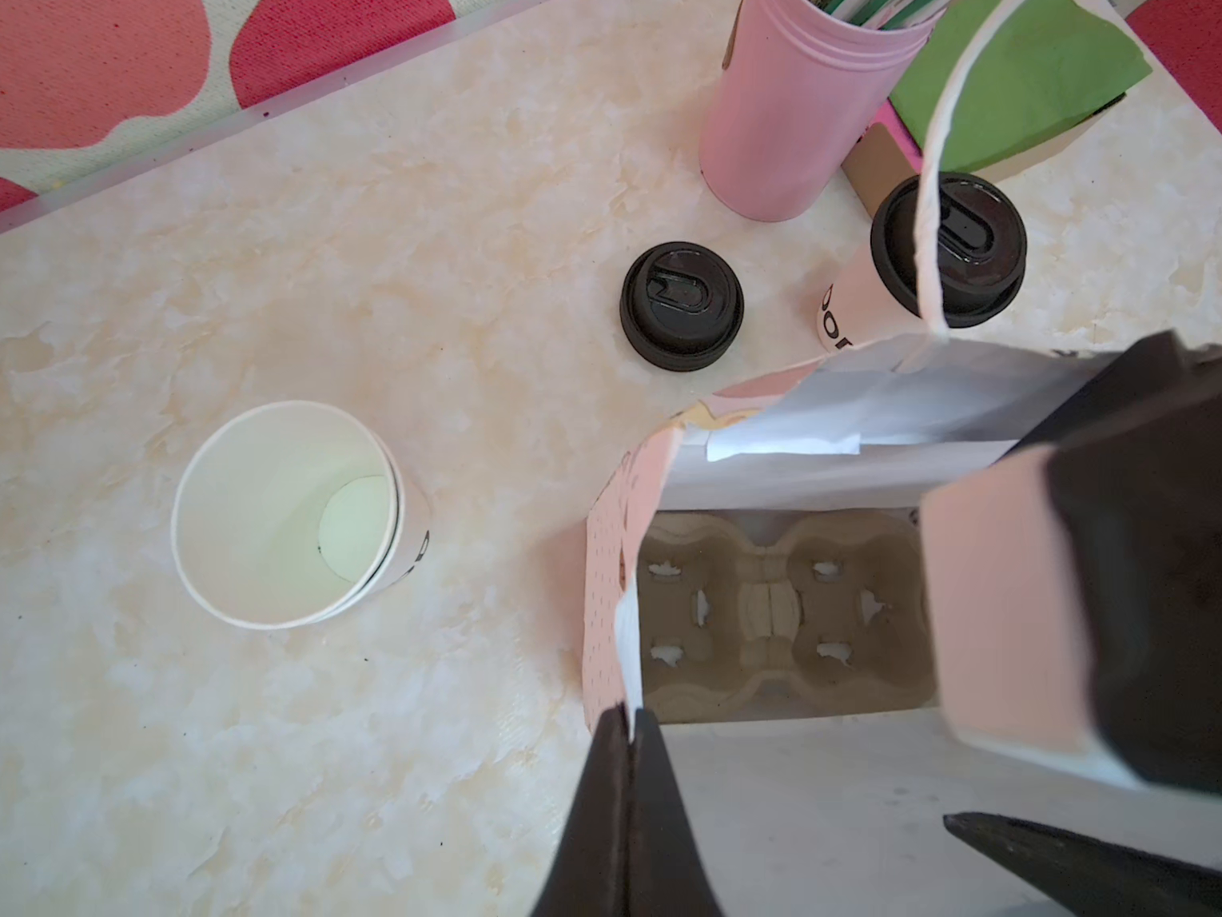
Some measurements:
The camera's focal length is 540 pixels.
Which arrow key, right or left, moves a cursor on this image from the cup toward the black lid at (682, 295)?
Right.
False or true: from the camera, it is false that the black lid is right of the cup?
False.
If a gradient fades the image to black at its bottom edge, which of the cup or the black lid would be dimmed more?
The cup.
